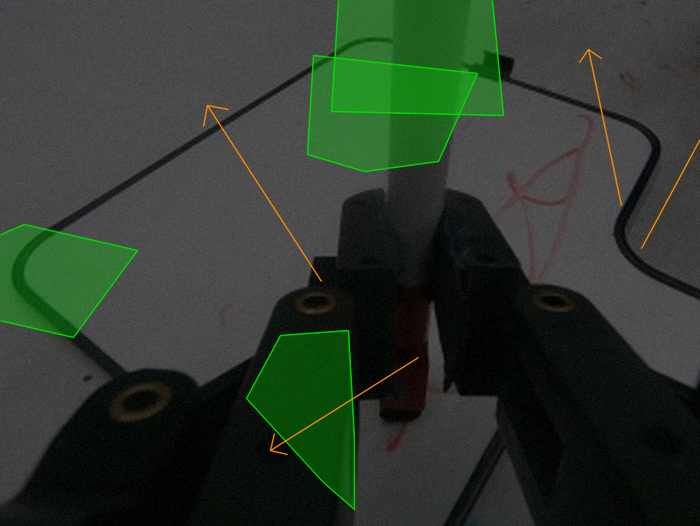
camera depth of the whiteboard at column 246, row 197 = 0.180 m
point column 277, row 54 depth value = 0.258 m
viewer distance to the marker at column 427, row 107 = 0.085 m
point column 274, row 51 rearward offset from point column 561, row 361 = 0.198 m
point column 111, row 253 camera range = 0.165 m
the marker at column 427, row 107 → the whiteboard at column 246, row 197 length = 0.108 m
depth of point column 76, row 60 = 0.258 m
